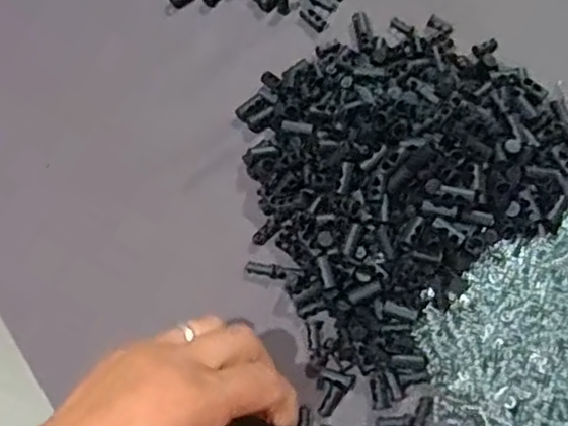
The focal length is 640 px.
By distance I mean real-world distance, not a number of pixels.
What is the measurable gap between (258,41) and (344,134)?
4.27 inches

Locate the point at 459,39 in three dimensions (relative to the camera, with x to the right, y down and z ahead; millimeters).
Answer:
(116, -115, 423)

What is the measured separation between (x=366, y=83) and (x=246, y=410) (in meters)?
0.199

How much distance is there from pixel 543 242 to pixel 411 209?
0.234 ft

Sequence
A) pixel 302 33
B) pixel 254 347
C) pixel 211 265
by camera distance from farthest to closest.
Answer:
pixel 302 33
pixel 211 265
pixel 254 347

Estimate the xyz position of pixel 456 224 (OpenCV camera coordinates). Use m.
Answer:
(0.091, 0.006, 0.339)

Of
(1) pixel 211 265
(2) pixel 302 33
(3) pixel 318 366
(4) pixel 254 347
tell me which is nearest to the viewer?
(4) pixel 254 347

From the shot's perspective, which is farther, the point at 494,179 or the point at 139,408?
the point at 494,179

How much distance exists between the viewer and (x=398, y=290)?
0.346m

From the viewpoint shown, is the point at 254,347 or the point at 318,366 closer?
the point at 254,347

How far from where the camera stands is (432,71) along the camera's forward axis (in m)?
0.392

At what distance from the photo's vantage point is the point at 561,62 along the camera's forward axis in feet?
1.379

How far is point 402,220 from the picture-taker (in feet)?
1.136

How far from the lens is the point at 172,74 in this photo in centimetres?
41.7

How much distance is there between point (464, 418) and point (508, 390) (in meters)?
0.027

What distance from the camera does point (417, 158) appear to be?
0.345 metres

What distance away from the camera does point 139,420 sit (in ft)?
0.852

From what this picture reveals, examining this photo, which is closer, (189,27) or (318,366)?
(318,366)

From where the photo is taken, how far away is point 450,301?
1.110ft

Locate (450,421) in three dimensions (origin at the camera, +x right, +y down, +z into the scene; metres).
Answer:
(0.085, 0.107, 0.330)

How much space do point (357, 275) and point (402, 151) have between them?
0.235 ft

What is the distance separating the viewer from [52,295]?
0.375 metres

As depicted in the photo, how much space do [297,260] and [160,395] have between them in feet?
0.404
